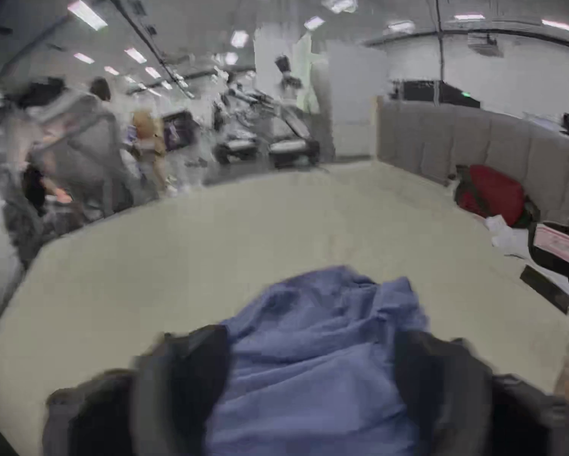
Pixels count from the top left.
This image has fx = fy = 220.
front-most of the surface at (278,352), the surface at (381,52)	The surface at (278,352)
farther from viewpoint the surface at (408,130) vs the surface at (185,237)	The surface at (408,130)
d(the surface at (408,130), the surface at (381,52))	2.61 m
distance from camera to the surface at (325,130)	3.08 m
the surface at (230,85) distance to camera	2.89 m
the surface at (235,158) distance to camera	3.33 m
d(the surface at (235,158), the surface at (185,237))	3.11 m
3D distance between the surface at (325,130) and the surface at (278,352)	3.37 m
